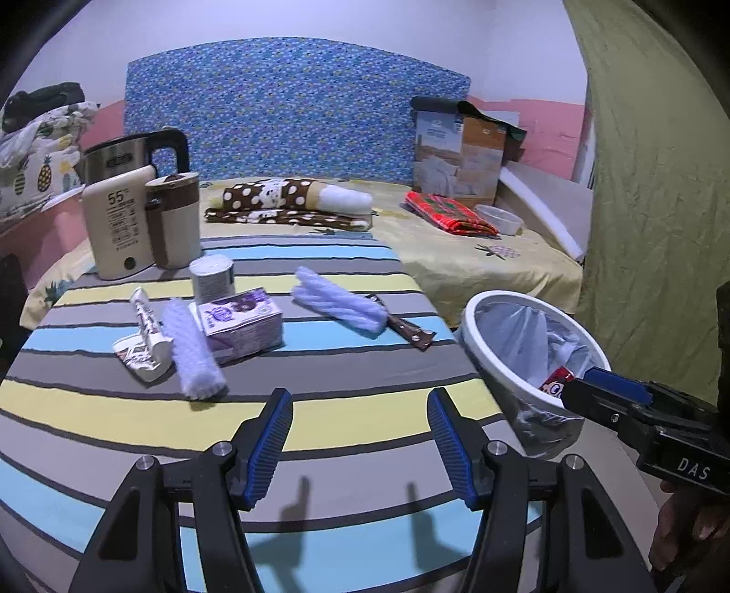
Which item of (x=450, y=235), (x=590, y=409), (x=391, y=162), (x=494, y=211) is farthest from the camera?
(x=391, y=162)

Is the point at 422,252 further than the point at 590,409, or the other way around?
the point at 422,252

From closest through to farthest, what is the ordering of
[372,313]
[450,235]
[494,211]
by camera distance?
1. [372,313]
2. [450,235]
3. [494,211]

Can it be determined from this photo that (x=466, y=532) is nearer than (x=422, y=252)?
Yes

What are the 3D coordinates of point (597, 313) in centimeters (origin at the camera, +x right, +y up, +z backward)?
(89.0, 2.4, -78.3)

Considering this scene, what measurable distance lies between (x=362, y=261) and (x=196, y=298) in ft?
0.842

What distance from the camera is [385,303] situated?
0.339 metres

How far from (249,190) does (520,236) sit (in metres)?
1.087

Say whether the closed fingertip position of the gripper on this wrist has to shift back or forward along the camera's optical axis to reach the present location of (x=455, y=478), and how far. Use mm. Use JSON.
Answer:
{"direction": "back", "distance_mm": 56}

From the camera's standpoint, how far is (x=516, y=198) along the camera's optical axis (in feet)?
3.758

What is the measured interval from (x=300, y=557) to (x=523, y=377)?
444mm

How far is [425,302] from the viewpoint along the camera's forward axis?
355 mm

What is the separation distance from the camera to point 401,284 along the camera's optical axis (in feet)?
1.258

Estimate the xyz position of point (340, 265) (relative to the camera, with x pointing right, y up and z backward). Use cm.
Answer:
(-3.2, 8.1, -41.0)

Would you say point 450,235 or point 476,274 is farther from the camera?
point 450,235

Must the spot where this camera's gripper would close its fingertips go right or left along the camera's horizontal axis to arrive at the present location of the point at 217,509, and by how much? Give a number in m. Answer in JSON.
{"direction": "left", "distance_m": 0.034}

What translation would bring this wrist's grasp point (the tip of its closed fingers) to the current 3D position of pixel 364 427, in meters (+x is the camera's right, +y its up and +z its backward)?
(0.002, -0.045, -0.068)

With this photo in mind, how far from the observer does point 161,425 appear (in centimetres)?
16.3

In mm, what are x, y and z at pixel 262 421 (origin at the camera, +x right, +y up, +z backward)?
(-34, -35, -88)

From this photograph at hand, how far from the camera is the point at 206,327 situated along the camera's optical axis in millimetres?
211

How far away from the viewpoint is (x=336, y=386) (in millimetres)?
228

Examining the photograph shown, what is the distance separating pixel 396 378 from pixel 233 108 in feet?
4.818

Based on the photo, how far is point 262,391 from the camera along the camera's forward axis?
0.211 metres

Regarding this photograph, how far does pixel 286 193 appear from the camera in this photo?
72.8 centimetres

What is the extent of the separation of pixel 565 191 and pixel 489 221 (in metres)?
0.396

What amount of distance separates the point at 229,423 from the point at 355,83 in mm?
1567

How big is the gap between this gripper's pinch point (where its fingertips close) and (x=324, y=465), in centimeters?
7.7
